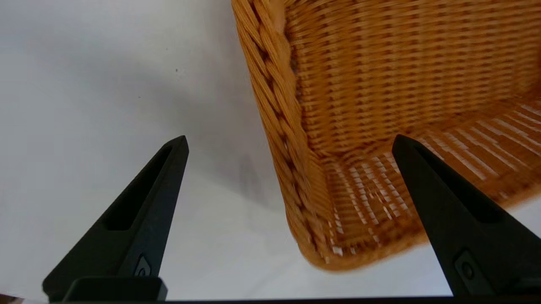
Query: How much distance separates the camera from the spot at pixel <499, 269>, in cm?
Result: 6.5cm
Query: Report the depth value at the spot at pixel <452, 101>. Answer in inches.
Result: 9.4in
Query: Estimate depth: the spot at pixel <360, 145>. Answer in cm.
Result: 23.4cm
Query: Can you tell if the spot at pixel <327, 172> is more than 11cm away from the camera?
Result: Yes
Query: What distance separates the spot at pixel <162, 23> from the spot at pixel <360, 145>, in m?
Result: 0.175m
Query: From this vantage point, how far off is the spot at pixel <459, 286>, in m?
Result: 0.080m
